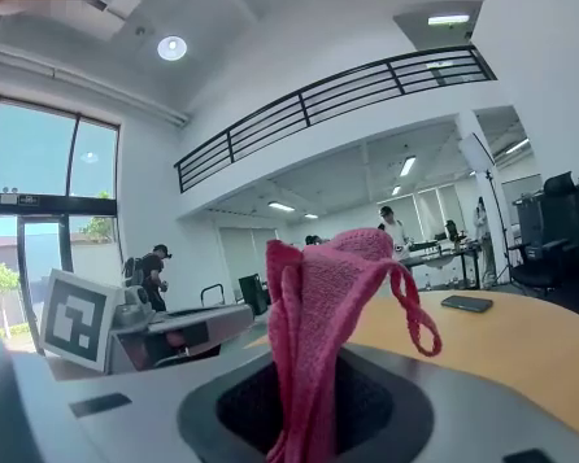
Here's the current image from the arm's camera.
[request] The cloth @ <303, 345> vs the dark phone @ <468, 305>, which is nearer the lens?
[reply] the cloth
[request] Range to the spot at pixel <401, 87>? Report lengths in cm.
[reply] 232.4 centimetres
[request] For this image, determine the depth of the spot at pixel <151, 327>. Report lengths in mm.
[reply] 135 millimetres
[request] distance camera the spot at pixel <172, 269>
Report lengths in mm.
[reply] 3189 millimetres
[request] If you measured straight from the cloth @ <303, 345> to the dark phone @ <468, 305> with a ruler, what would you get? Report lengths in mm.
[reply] 666 millimetres
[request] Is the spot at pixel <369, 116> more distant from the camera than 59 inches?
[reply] yes
